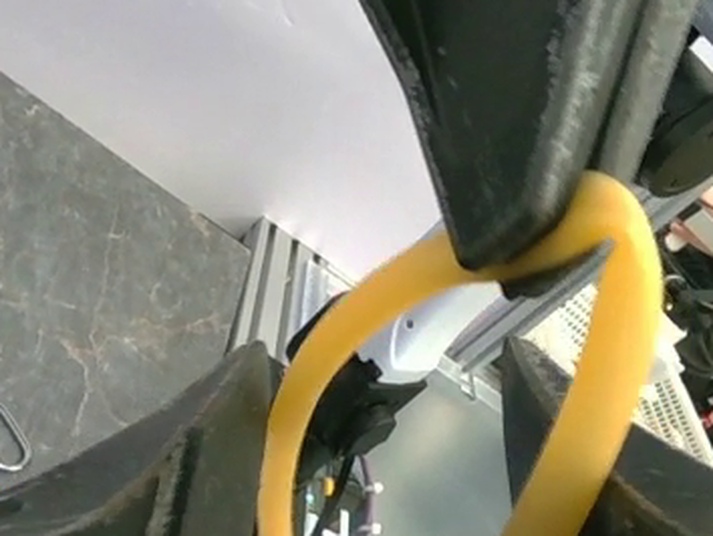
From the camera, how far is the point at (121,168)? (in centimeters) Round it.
73 centimeters
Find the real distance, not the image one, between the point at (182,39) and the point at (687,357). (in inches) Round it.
48 inches
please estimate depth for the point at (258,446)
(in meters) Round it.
0.13 meters
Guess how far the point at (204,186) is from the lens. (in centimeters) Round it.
81 centimeters
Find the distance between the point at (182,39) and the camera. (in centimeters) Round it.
73 centimeters
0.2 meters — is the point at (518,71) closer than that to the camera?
Yes
